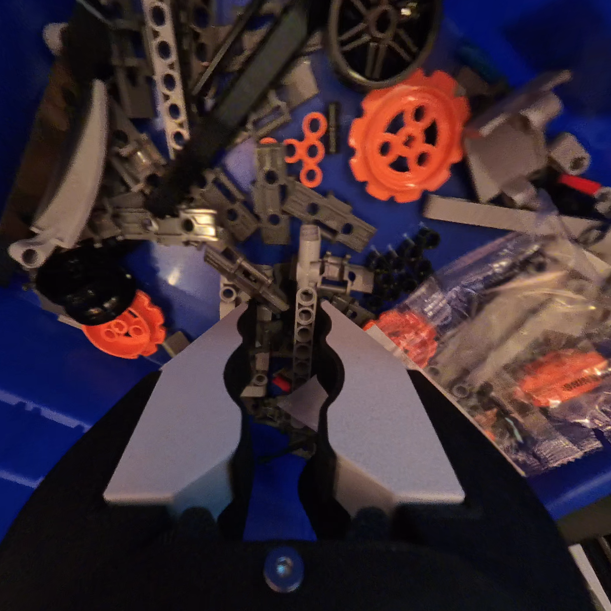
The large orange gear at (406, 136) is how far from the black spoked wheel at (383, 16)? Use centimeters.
around 3.4 centimeters
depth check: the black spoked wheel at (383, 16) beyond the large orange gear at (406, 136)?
no
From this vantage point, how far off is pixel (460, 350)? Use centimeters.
around 14.3 centimeters
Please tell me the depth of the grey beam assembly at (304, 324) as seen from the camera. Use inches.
around 5.0 inches
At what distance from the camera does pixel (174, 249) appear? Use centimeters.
around 14.9 centimeters
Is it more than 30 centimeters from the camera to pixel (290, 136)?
no
